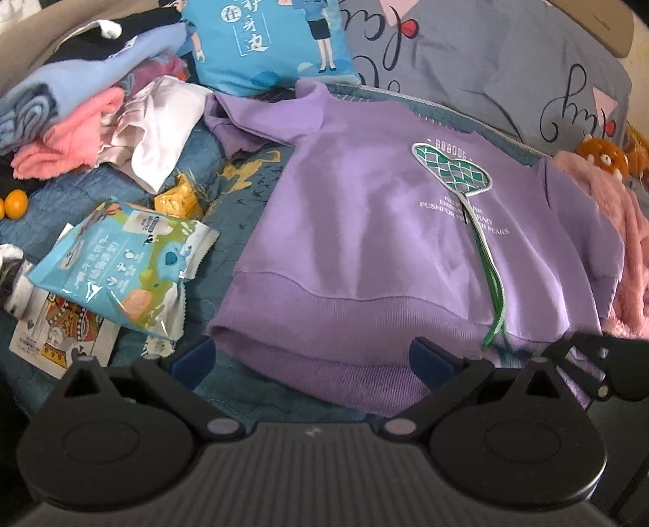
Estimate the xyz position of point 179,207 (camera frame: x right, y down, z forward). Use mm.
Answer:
(-142, -63, 299)

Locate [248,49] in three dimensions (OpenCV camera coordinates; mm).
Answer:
(-105, -360, 399)

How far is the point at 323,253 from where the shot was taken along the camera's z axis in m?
0.254

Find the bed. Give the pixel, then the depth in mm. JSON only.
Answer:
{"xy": [227, 195], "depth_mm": 331}

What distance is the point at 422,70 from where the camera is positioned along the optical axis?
1.712ft

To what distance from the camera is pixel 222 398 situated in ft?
0.588

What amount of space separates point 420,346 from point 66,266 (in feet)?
0.814

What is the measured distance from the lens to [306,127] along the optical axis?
374mm

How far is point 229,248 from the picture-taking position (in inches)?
10.36

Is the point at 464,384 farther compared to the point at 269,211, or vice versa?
the point at 269,211

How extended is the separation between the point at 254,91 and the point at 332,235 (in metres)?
0.378

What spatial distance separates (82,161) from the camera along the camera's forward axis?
24.6 centimetres

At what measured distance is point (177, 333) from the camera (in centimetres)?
19.2

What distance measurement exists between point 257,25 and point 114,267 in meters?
0.449

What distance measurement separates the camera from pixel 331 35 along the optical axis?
447 mm

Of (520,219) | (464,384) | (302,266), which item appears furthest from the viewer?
(520,219)

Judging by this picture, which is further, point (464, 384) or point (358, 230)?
point (358, 230)

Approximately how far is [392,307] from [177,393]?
173mm
